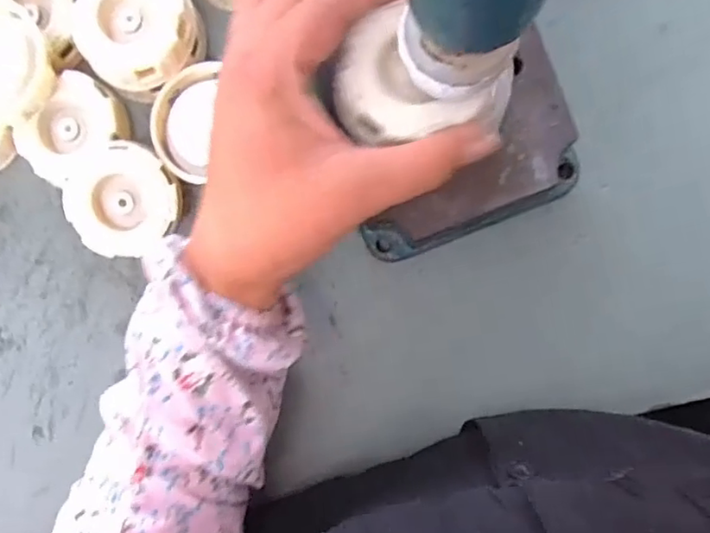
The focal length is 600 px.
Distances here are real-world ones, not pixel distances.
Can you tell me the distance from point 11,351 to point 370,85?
0.847 feet

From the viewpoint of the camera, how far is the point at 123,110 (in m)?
0.344

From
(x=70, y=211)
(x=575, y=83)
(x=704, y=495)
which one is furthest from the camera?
(x=575, y=83)

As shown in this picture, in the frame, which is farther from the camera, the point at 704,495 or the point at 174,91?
the point at 174,91

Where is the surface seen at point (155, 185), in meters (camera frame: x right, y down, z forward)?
(-0.111, -0.044, 0.326)

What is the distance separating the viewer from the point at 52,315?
34.2 cm

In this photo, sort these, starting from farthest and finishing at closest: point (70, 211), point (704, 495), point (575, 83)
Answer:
1. point (575, 83)
2. point (70, 211)
3. point (704, 495)

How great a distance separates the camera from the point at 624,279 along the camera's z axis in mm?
354

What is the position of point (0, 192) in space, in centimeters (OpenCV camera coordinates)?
(-21.7, -4.5, 34.8)

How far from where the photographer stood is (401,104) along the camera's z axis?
0.264m

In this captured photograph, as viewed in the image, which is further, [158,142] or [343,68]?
[158,142]

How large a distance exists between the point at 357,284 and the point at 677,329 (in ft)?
0.563

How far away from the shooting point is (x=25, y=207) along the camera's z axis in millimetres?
350

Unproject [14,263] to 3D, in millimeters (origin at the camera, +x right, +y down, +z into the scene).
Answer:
(-207, -2, 343)

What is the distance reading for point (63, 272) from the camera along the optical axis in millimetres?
345

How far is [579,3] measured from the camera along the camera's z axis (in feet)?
1.180

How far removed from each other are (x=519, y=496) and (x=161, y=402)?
152 millimetres

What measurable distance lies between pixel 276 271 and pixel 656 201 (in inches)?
8.52

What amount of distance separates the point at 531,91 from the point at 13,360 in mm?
325

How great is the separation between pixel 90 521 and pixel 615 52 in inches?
14.04

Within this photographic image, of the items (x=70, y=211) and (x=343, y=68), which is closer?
(x=343, y=68)

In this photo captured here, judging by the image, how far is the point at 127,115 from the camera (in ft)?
1.137

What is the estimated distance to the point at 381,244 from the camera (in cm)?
34.4
